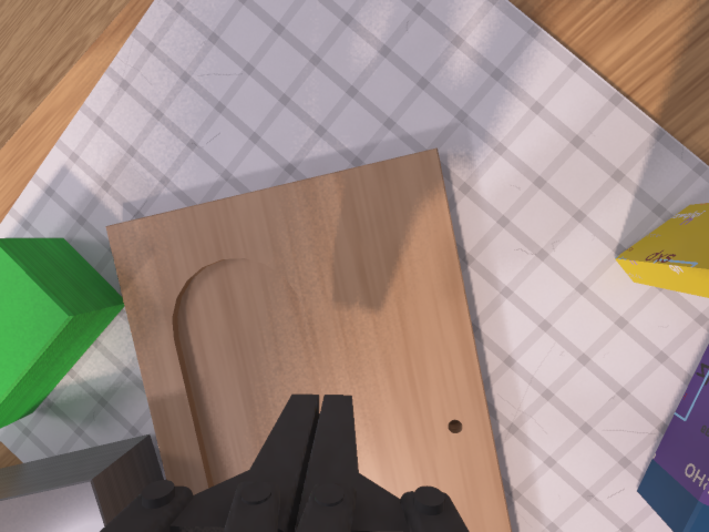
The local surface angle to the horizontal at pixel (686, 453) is 90°.
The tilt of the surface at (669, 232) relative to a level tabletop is 90°.
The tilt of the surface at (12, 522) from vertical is 90°.
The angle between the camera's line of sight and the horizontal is 81°.
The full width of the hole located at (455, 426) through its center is 0.5 cm.
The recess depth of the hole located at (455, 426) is 0.6 cm.
